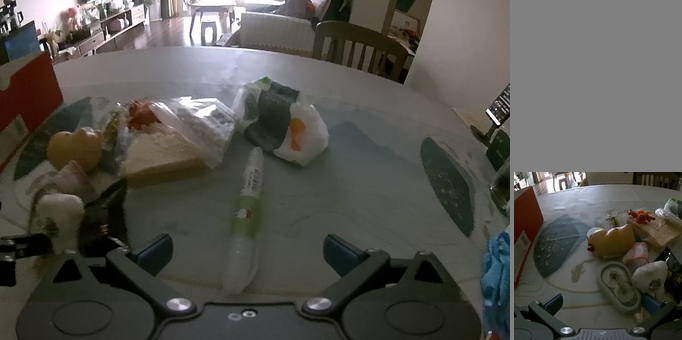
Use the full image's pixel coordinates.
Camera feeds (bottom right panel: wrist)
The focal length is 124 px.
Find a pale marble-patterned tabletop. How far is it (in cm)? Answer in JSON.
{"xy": [574, 204], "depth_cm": 33.5}
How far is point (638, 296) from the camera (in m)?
0.154
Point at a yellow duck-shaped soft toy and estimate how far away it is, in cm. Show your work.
Position in the image: (612, 241)
Edge pixels: (587, 244), (635, 238)
Size in the image = √((635 - 587)² + (244 - 238)²) = 48 px
Physical size ≈ 7.4 cm
Distance from the camera = focal length · physical size / size in the image = 124 · 7.4 / 48 = 19.1 cm
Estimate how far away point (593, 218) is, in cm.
28.5
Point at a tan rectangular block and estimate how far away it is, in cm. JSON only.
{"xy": [655, 232], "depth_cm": 21.3}
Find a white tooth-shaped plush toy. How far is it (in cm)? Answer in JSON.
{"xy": [651, 277], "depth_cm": 14.8}
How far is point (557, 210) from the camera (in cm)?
32.4
